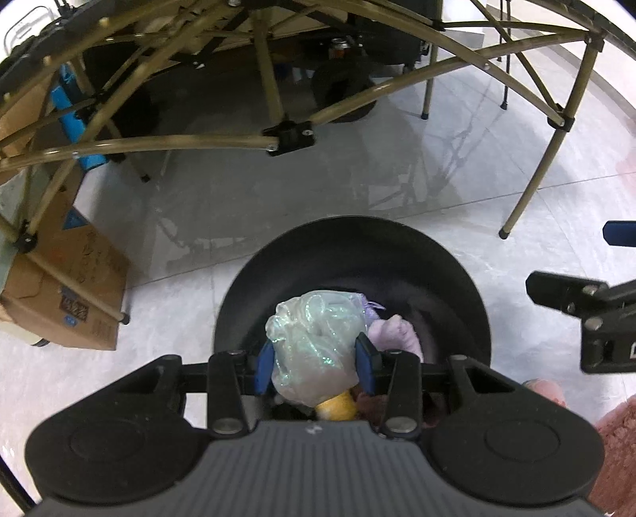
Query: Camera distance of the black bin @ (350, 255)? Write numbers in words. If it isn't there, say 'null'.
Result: thirty-one centimetres
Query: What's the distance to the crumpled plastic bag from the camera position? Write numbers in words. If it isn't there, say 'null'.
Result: thirteen centimetres
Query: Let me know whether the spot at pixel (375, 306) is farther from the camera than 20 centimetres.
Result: yes
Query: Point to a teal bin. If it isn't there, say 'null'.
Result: null
